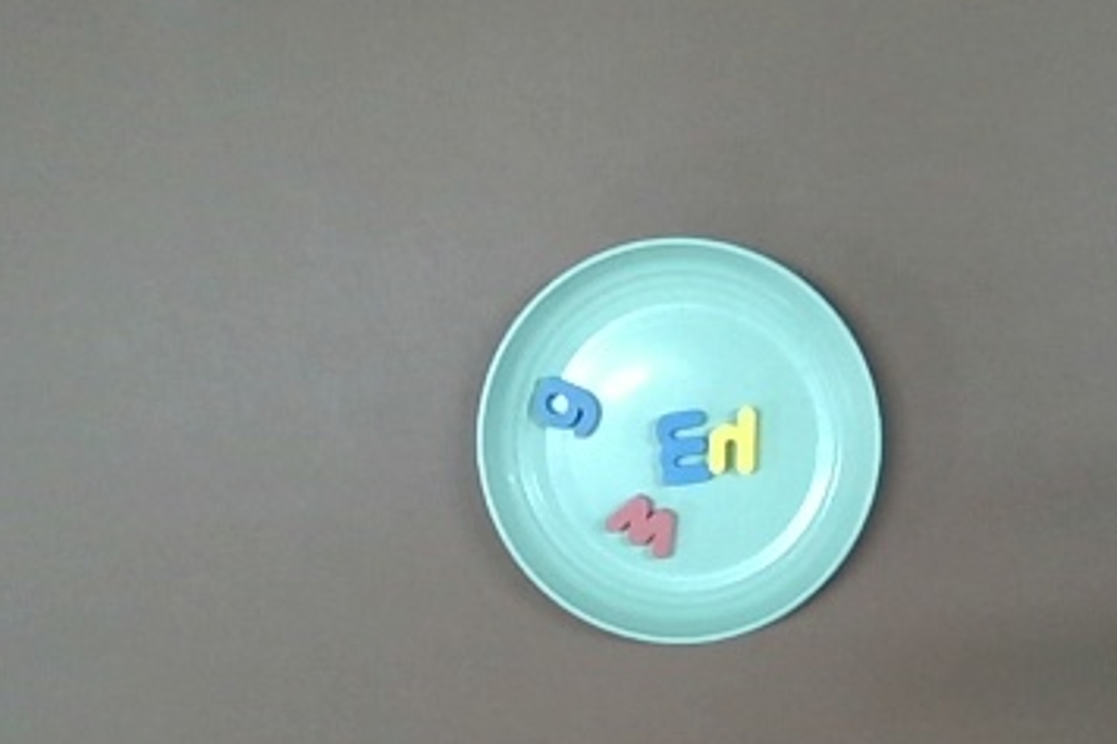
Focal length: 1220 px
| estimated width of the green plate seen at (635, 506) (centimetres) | 19.9 |
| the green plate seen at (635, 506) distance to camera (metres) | 0.622 |
